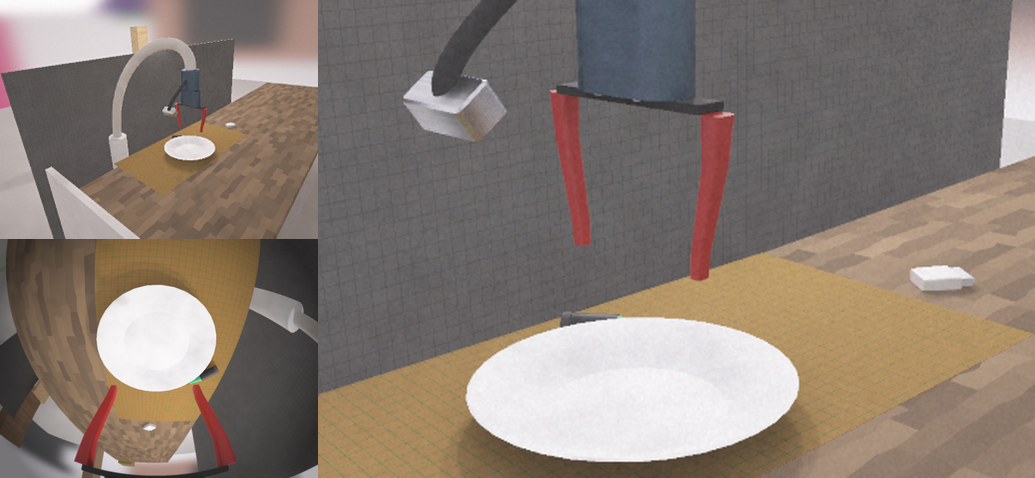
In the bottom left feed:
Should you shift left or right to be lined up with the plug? left
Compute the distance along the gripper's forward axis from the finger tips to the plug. approx. 0.090 m
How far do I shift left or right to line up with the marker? 0.113 m to the right
